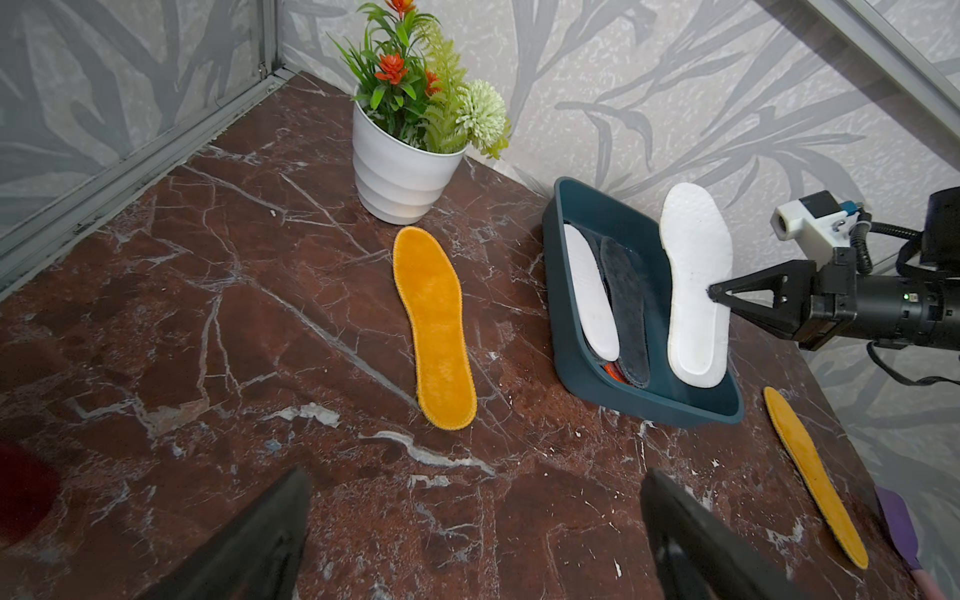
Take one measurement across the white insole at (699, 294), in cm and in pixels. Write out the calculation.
Actual span ~ 22.6 cm
Edge pixels: (692, 184), (705, 387)
Span in the image = sqrt((705 - 692)**2 + (387 - 184)**2) = 203 px
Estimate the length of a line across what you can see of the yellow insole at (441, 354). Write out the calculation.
Actual span ~ 23.5 cm
Edge pixels: (416, 227), (456, 429)
Span in the image = sqrt((456 - 416)**2 + (429 - 227)**2) = 206 px
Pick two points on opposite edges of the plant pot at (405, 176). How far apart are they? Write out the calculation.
Actual span ~ 10.1 cm
Edge pixels: (353, 154), (441, 191)
Span in the image = sqrt((441 - 353)**2 + (191 - 154)**2) = 95 px
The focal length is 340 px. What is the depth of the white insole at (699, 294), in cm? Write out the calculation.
Distance from the camera = focal length * actual span / span in the image = 340 * 22.6 / 203 = 37.9 cm
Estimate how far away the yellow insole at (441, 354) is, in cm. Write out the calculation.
Distance from the camera = focal length * actual span / span in the image = 340 * 23.5 / 206 = 38.8 cm
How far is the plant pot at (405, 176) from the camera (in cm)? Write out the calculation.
Distance from the camera = focal length * actual span / span in the image = 340 * 10.1 / 95 = 36.1 cm
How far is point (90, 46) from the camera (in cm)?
30.6
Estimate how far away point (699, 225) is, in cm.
39.7
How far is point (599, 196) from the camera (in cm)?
56.4
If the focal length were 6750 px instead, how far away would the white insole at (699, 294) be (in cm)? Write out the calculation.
Distance from the camera = focal length * actual span / span in the image = 6750 * 22.6 / 203 = 751.5 cm
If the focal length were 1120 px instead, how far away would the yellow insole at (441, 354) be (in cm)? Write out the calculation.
Distance from the camera = focal length * actual span / span in the image = 1120 * 23.5 / 206 = 127.8 cm
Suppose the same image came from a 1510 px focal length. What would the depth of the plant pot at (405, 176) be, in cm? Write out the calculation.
Distance from the camera = focal length * actual span / span in the image = 1510 * 10.1 / 95 = 160.5 cm
